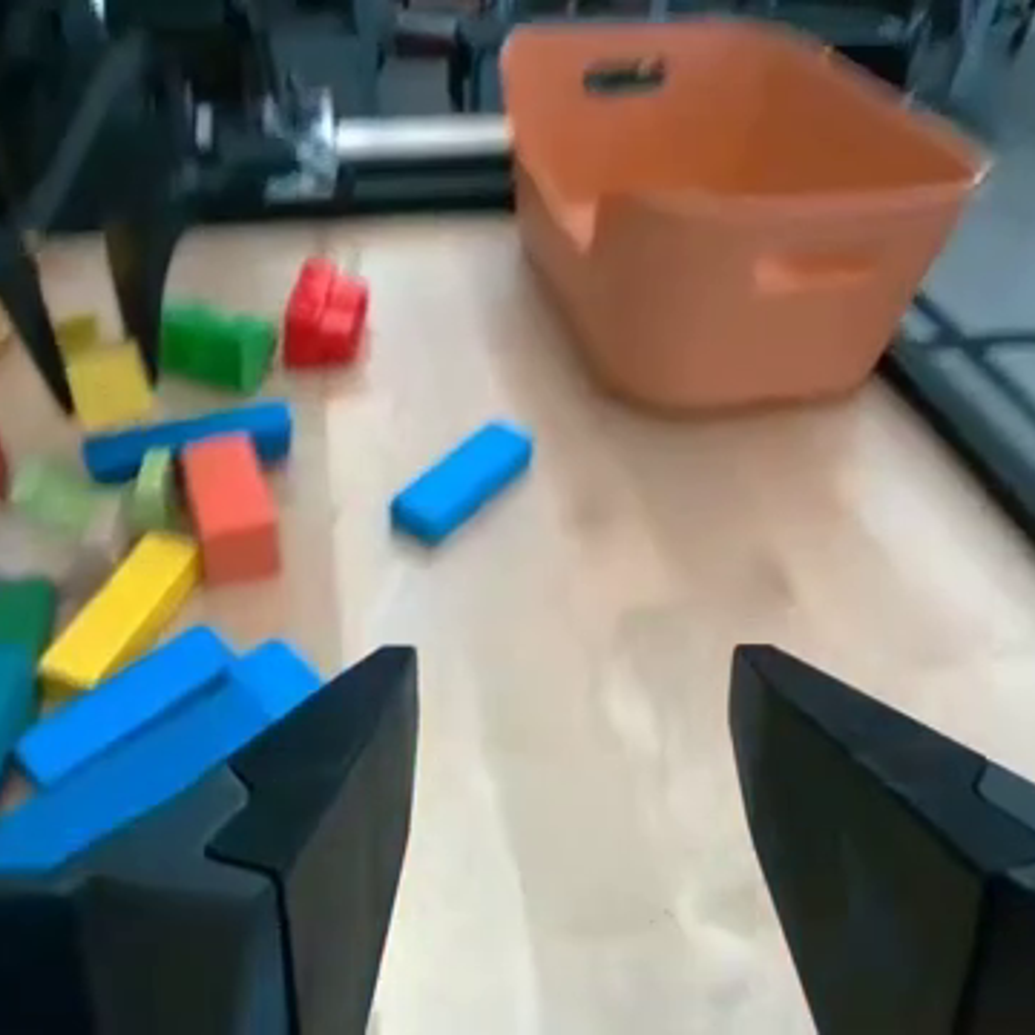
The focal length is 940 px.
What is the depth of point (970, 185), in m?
0.410
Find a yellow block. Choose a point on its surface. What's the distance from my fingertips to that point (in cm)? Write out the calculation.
Where the fingertips would meet: at (576, 681), depth ≈ 10.9 cm
Yellow block: at (125, 616), depth ≈ 34.7 cm
Forward = object depth − fingertip depth = 34.7 − 10.9 = 23.8 cm
Right of the fingertips ≈ -14.5 cm
Down from the fingertips ≈ 1.7 cm
Distance = √(forward² + right² + down²) = √(23.8² + (-14.5)² + 1.7²) = 27.9 cm
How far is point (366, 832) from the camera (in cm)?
8.0
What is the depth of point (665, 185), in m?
0.641
